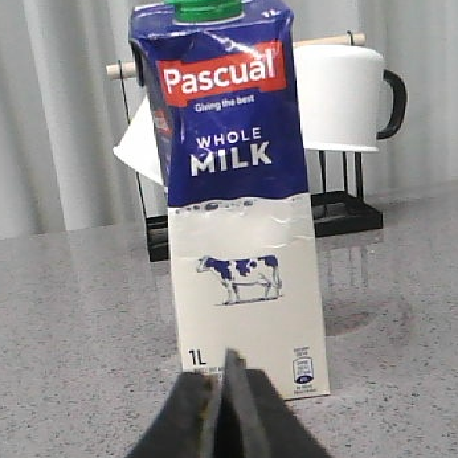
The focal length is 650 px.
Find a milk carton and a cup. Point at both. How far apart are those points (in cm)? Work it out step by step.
Milk carton: at (213, 48), depth ≈ 28.3 cm
Cup: at (340, 77), depth ≈ 55.4 cm
Difference across the image ≈ 12.4 cm
Depth difference = 55.4 - 28.3 = 27.1 cm
Distance = sqrt(difference across the image^2 + depth difference^2) = sqrt(12.4^2 + 27.1^2) = 29.8 cm
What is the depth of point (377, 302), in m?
0.456
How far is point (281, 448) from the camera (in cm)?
8.4
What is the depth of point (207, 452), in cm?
8.7
